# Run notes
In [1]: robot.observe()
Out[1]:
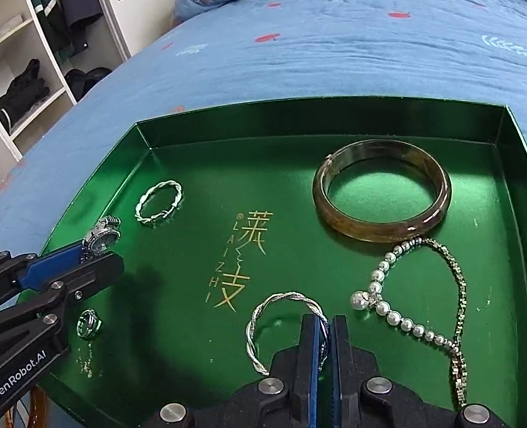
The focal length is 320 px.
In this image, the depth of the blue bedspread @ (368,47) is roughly 36 centimetres.
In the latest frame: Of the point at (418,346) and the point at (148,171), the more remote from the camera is the point at (148,171).
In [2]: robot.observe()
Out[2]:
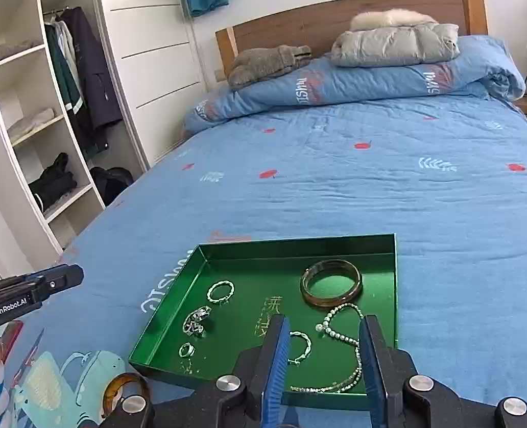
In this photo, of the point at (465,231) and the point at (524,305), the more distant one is the point at (465,231).
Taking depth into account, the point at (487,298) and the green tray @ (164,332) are 41 centimetres apart.
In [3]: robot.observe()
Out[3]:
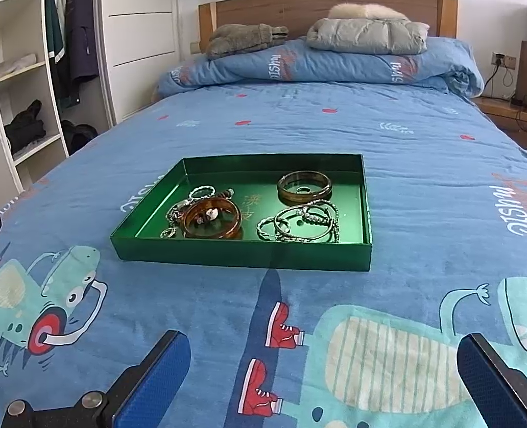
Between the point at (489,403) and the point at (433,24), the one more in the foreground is the point at (489,403).
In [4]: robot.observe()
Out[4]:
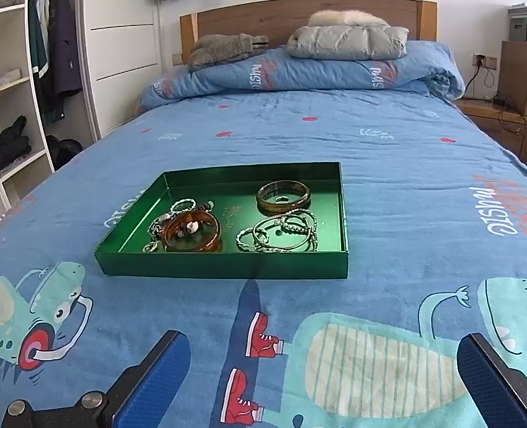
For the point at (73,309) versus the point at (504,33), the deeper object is the point at (504,33).
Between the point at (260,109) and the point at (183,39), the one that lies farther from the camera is the point at (183,39).
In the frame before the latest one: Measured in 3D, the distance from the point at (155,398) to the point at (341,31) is 147 centimetres.
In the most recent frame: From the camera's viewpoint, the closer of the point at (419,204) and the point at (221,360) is the point at (221,360).
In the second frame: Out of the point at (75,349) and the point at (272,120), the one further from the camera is the point at (272,120).
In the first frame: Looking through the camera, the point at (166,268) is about 18 centimetres away.
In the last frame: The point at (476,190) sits 43 centimetres from the camera.
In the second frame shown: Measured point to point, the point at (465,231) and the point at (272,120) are 102 centimetres apart.
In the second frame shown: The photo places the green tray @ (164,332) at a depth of 39 centimetres.
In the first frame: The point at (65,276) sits 14 centimetres from the camera.
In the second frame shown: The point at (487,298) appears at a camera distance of 28 centimetres.
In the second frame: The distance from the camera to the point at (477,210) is 42 centimetres.
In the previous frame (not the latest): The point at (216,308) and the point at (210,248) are 7 centimetres apart.
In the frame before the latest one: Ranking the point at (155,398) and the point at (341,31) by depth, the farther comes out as the point at (341,31).
